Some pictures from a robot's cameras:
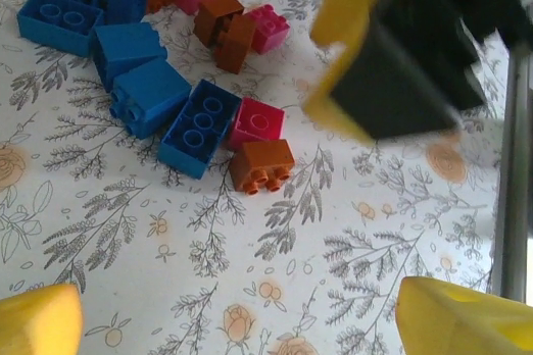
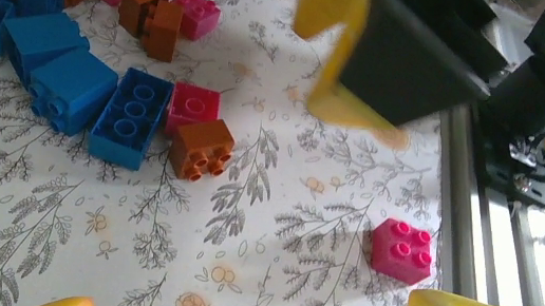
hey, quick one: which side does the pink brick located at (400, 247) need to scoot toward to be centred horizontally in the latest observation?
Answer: Left
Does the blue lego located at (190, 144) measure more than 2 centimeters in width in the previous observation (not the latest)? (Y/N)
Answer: Y
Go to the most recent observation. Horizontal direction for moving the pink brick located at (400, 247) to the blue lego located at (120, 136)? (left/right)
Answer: Left
